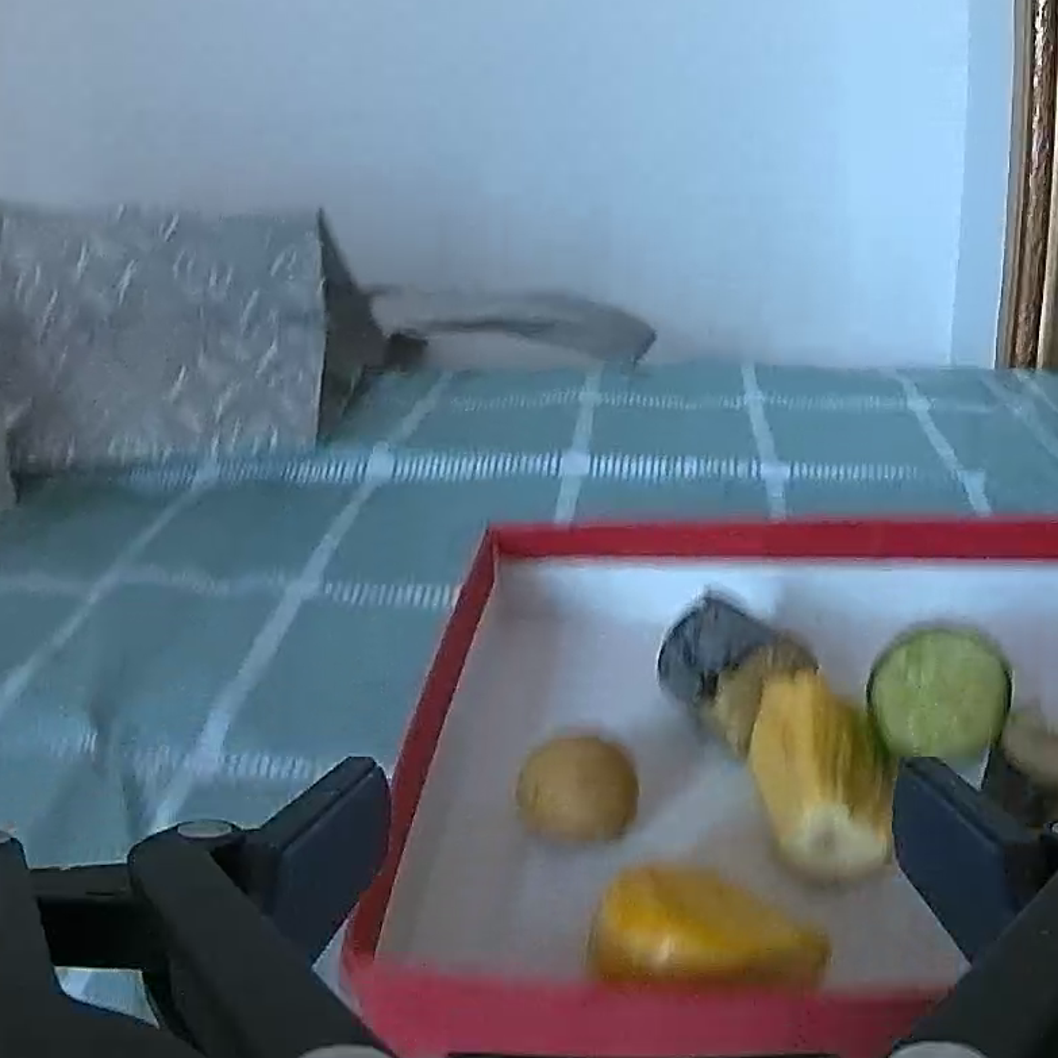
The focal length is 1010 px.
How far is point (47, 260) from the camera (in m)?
0.430
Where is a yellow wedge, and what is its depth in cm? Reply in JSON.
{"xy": [703, 931], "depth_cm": 18.2}
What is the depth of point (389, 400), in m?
0.542
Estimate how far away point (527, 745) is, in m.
0.276
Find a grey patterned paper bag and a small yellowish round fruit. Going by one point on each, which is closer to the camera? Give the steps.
Grey patterned paper bag: pixel (115, 323), depth ≈ 44.5 cm
Small yellowish round fruit: pixel (577, 785), depth ≈ 23.2 cm
Compare the depths: 23.2 < 44.5
Answer: small yellowish round fruit
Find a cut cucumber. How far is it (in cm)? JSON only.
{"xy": [939, 691], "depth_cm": 22.1}
